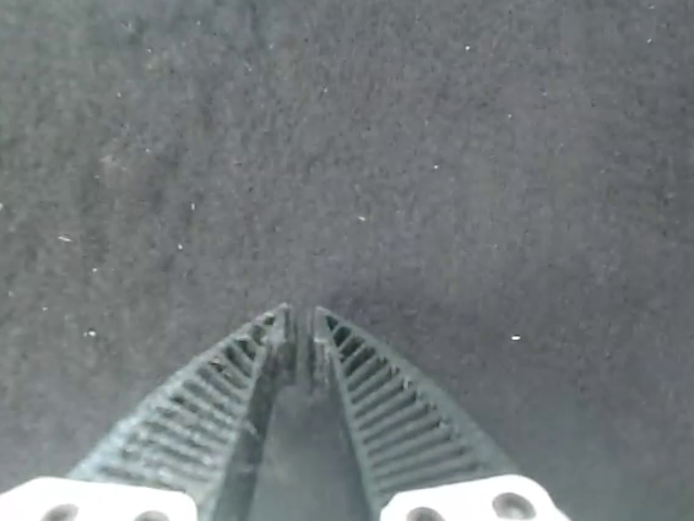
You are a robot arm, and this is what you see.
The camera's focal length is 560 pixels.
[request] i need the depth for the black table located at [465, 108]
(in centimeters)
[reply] Looks like 14.0 centimeters.
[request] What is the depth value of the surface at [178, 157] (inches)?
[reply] The camera is 5.5 inches from the surface at [178, 157].
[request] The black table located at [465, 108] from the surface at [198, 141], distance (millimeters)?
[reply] approx 68 millimeters
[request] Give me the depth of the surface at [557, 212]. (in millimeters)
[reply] Depth: 141 millimeters.
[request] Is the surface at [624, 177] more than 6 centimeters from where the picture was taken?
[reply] yes
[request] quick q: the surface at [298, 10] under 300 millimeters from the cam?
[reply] yes
